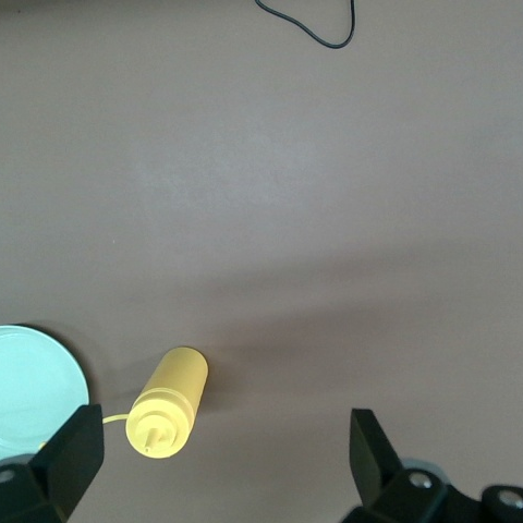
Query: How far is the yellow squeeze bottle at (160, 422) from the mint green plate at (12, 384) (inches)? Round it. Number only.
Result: 11
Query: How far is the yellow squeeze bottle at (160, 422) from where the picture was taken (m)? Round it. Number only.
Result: 0.40
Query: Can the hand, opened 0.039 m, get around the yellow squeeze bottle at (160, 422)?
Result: no
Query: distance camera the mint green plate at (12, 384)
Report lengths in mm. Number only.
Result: 563
